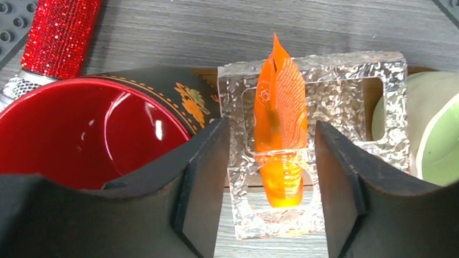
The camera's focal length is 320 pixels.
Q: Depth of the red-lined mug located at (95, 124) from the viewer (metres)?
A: 0.227 m
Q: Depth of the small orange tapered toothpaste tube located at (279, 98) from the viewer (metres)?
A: 0.154 m
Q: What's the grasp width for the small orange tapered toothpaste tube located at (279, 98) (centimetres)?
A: 2.6 cm
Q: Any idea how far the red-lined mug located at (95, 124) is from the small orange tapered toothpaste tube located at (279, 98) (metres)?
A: 0.151 m
